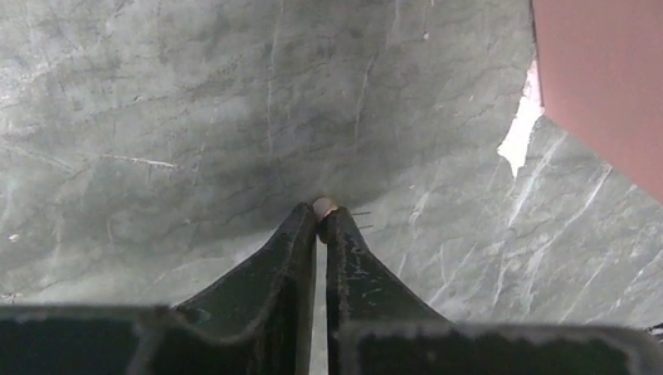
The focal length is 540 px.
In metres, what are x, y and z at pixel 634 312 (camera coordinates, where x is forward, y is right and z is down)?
(0.234, 0.132, 0.054)

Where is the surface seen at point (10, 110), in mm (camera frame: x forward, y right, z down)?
(117, -69, -17)

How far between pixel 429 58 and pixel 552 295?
12.1 centimetres

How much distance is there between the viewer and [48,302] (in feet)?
0.486

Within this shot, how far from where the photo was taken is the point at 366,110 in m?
0.141

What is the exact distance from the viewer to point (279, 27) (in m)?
0.122

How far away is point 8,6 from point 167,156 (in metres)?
0.046

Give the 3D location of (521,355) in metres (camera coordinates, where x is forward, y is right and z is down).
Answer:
(0.033, 0.012, 0.010)

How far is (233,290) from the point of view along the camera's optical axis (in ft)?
0.290

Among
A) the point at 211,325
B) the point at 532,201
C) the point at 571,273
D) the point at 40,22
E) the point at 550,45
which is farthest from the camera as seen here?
the point at 571,273

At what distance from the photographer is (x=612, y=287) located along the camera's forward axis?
0.219m

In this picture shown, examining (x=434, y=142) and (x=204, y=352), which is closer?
(x=204, y=352)

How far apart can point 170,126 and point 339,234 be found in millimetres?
48

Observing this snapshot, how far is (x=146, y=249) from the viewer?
5.77 inches

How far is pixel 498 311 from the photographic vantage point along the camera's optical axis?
206mm

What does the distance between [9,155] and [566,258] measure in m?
0.180

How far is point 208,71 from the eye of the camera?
0.405 ft

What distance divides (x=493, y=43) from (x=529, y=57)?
0.013 metres

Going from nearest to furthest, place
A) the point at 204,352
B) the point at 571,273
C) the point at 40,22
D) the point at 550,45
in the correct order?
the point at 204,352
the point at 40,22
the point at 550,45
the point at 571,273

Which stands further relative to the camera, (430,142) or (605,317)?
(605,317)

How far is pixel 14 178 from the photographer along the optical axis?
0.412 ft

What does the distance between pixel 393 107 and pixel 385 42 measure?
19 mm

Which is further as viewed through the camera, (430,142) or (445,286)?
(445,286)
